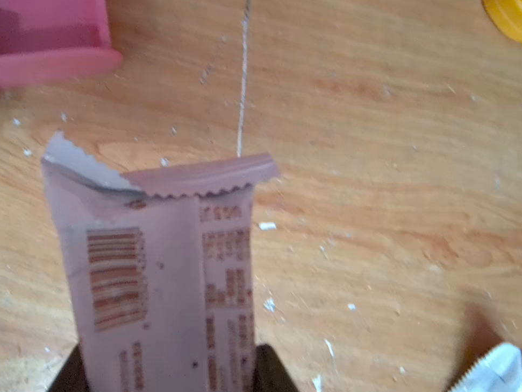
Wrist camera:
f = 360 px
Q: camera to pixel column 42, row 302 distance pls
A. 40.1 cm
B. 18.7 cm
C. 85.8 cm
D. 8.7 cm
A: B
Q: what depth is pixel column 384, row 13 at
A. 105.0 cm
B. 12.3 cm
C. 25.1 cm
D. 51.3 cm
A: C
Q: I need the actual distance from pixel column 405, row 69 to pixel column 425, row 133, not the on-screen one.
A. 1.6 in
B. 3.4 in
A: A
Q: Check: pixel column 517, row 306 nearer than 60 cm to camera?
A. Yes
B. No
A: A
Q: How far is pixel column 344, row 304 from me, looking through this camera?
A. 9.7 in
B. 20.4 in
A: A
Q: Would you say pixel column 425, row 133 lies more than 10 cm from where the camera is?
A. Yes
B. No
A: A
